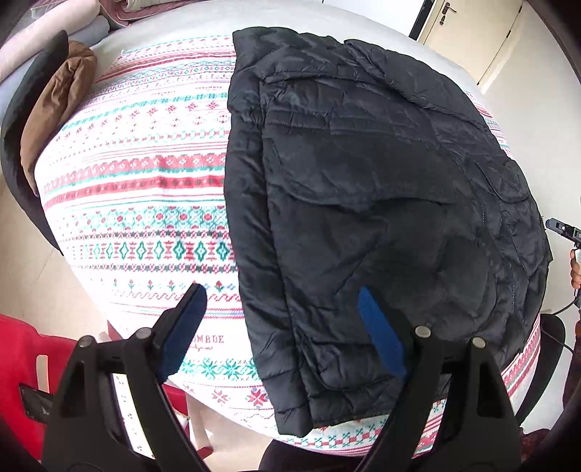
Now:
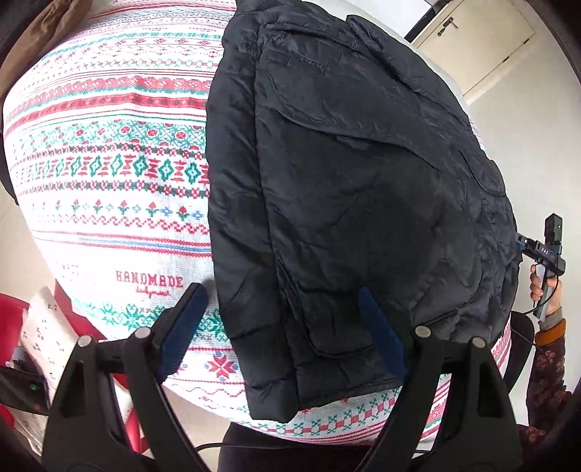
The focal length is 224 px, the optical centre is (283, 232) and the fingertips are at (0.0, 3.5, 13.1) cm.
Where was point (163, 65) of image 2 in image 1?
[179, 139]
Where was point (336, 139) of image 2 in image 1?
[340, 206]
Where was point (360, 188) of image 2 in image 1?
[362, 254]
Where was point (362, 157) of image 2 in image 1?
[364, 222]
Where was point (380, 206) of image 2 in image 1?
[380, 266]
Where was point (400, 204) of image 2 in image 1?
[401, 258]
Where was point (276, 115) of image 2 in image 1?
[284, 193]
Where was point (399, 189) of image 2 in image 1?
[401, 244]
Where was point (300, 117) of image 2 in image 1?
[305, 193]
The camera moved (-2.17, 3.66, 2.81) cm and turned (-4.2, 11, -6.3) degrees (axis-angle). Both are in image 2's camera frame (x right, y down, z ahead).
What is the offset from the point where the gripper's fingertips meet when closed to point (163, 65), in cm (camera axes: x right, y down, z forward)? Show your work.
In image 1: (179, 139)
Lens distortion: too large to triangulate
Estimated depth ≈ 13.9 cm
Right of the camera ≈ -11.0 cm
Down from the camera ≈ -15.4 cm
Offset = (right, down, depth) - fingertips = (-11.0, -15.4, 13.9) - (0.0, 3.5, 13.1) = (-11.0, -18.9, 0.8) cm
Between the fingers? no
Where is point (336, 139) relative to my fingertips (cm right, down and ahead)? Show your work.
In image 1: (340, 206)
Lens distortion: too large to triangulate
Estimated depth ≈ 14.0 cm
Right of the camera ≈ 3.6 cm
Down from the camera ≈ -6.4 cm
Offset = (right, down, depth) - fingertips = (3.6, -6.4, 14.0) - (0.0, 3.5, 13.1) = (3.6, -9.9, 0.9) cm
Between the fingers? no
